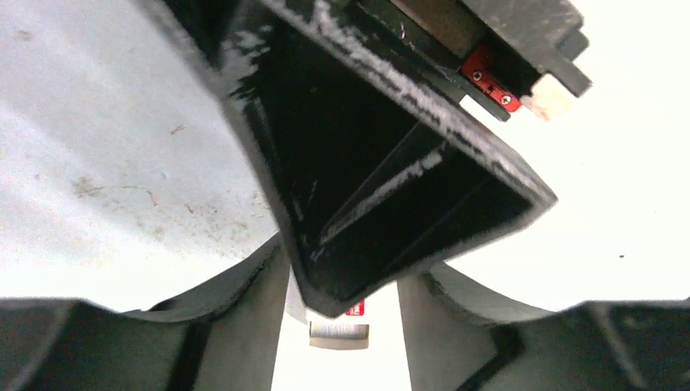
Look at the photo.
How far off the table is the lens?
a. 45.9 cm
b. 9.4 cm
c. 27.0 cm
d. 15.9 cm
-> d
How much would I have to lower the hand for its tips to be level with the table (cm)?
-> 1.7 cm
